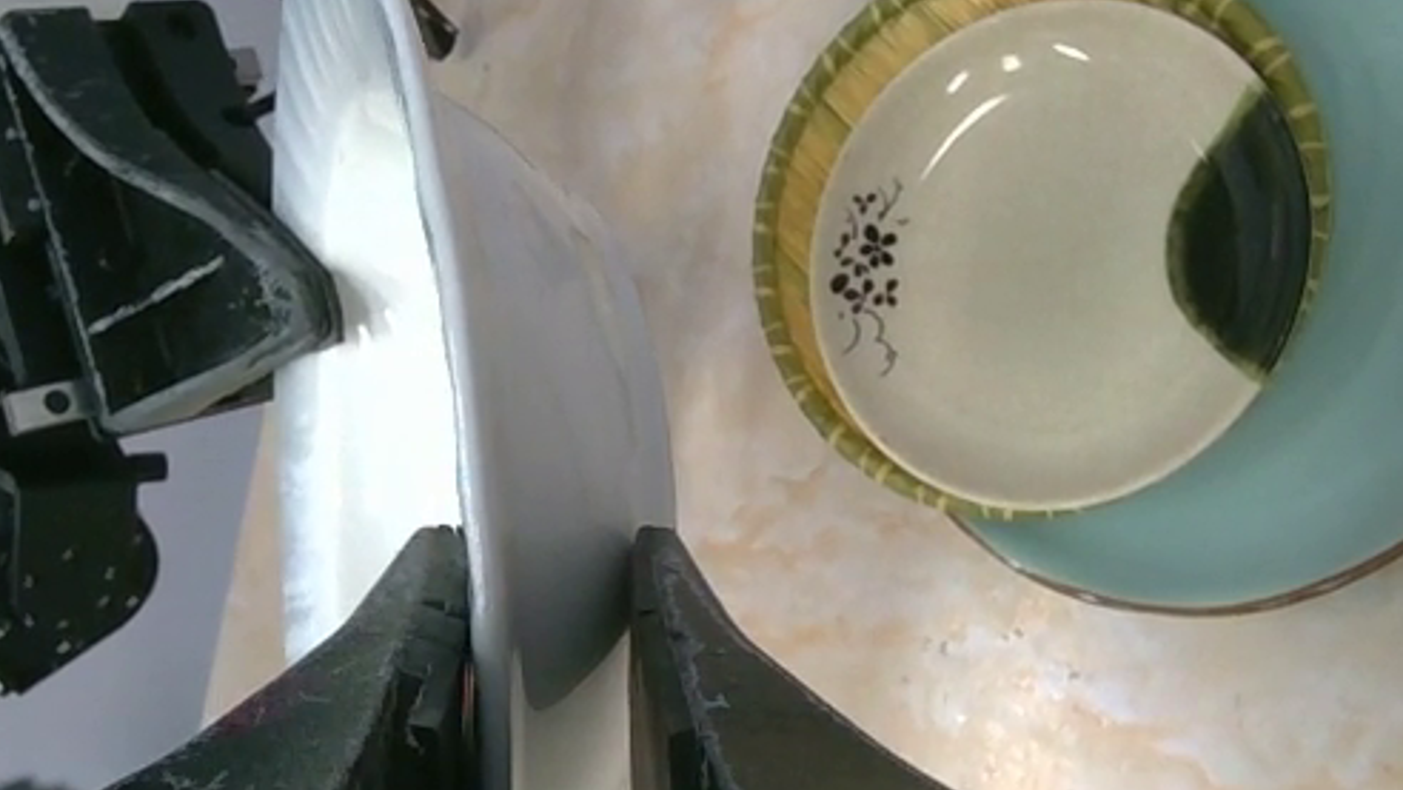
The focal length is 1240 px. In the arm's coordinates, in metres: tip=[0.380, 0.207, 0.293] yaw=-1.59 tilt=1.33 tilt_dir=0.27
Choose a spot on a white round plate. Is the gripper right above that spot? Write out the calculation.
White round plate: at (477, 417)
Going straight down, the gripper lands at: (1357, 684)
Offset right in the picture ~ 0.022 m, ignoring height (the point only appears left of the landing spot because of the viewpoint)
Offset up in the picture ~ 0.005 m
Picture right, in the arm's axes = (cos(yaw), sin(yaw)) = (cos(-1.59), sin(-1.59)) = (-0.019, -1.000)
Picture up, in the arm's axes = (-sin(yaw), cos(yaw)) = (1.000, -0.019)
Move = offset right * picture right + offset up * picture up = 0.022 * (-0.019, -1.000) + 0.005 * (1.000, -0.019) = (0.005, -0.022) m
New position = tip + move = (0.380, 0.207) + (0.005, -0.022) = (0.385, 0.185) m
Distance to move = sqrt(0.005**2 + (-0.022)**2) = 0.023 m
Lined up (within 0.02 m)? 0.023 >= 0.02, so no
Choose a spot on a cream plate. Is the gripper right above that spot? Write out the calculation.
Cream plate: at (1065, 218)
Going straight down, the gripper lands at: (1357, 684)
Offset right in the picture ~ -0.046 m
Offset up in the picture ~ 0.140 m
Picture right, in the arm's axes = (cos(yaw), sin(yaw)) = (cos(-1.59), sin(-1.59)) = (-0.019, -1.000)
Picture up, in the arm's axes = (-sin(yaw), cos(yaw)) = (1.000, -0.019)
Move = offset right * picture right + offset up * picture up = -0.046 * (-0.019, -1.000) + 0.140 * (1.000, -0.019) = (0.141, 0.043) m
New position = tip + move = (0.380, 0.207) + (0.141, 0.043) = (0.521, 0.250) m
Distance to move = sqrt(0.141**2 + 0.043**2) = 0.147 m
Lined up (within 0.02 m)? 0.147 >= 0.02, so no
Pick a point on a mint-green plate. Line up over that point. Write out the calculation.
Mint-green plate: at (1401, 403)
Going straight down, the gripper lands at: (1357, 684)
Offset right in the picture ~ 0.030 m
Offset up in the picture ~ 0.065 m
Picture right, in the arm's axes = (cos(yaw), sin(yaw)) = (cos(-1.59), sin(-1.59)) = (-0.019, -1.000)
Picture up, in the arm's axes = (-sin(yaw), cos(yaw)) = (1.000, -0.019)
Move = offset right * picture right + offset up * picture up = 0.030 * (-0.019, -1.000) + 0.065 * (1.000, -0.019) = (0.064, -0.031) m
New position = tip + move = (0.380, 0.207) + (0.064, -0.031) = (0.444, 0.176) m
Distance to move = sqrt(0.064**2 + (-0.031)**2) = 0.071 m
Already lined up (within 0.02 m)? 0.071 >= 0.02, so no
